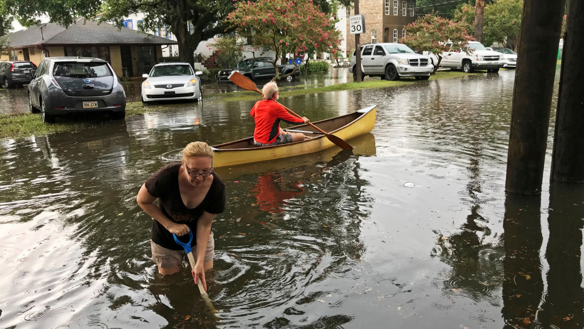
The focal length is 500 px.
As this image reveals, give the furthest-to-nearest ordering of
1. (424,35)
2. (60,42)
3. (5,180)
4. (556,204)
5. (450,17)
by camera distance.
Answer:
1. (450,17)
2. (60,42)
3. (424,35)
4. (5,180)
5. (556,204)

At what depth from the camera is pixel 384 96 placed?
19.3 metres

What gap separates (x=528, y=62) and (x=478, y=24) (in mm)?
31996

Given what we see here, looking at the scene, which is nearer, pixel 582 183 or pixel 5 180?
pixel 582 183

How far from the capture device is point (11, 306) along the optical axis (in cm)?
404

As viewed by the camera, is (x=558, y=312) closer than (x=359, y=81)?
Yes

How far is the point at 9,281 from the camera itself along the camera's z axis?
4.46 metres

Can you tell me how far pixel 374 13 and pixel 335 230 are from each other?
52.4 metres

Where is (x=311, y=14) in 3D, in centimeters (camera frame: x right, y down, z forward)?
(90, -695, 2292)

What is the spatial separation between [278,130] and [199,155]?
5.62 metres

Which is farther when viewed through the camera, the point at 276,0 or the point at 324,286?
the point at 276,0

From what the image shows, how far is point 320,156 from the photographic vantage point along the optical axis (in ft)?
30.3

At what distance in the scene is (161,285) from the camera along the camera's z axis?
433 cm

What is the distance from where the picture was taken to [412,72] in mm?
25469

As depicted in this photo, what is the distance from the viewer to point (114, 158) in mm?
9430

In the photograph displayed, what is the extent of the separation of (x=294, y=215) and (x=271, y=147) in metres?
2.80

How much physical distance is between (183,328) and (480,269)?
103 inches

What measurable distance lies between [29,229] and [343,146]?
5.65 meters

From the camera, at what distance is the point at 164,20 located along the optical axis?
28.2 metres

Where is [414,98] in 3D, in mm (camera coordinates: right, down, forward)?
(4462, -2425, 18109)

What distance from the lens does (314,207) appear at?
248 inches

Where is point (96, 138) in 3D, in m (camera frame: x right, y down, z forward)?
(-4.61, -0.61, 11.70)

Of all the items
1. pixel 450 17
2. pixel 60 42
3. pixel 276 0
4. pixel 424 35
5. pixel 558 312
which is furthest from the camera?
pixel 450 17
